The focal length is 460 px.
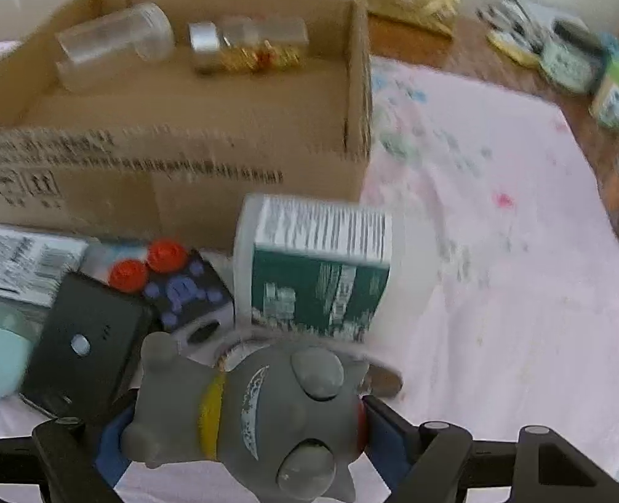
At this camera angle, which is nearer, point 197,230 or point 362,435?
point 362,435

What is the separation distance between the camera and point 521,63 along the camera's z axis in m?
0.497

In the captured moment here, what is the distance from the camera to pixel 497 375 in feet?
0.721

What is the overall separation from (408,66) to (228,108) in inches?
8.30

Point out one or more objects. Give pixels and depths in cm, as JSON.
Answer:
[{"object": "medical cotton box", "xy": [316, 266], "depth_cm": 17.9}]

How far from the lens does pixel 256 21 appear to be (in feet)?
1.089

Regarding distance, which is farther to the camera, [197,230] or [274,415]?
[197,230]

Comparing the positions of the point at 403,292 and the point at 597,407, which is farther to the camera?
the point at 597,407

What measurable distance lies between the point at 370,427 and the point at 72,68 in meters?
0.323

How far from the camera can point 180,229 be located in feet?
0.749

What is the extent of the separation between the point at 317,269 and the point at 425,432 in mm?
94

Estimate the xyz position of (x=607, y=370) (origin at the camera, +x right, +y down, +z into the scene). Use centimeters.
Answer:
(18.4, 6.6, 23.0)

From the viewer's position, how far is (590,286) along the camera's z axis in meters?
0.270

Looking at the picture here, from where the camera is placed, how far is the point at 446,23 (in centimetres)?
49.5

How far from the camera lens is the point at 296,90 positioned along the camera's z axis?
0.344m

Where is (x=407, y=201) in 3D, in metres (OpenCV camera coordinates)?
(0.064, -0.033, 0.293)

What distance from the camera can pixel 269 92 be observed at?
0.339 meters

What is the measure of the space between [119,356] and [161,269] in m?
0.047
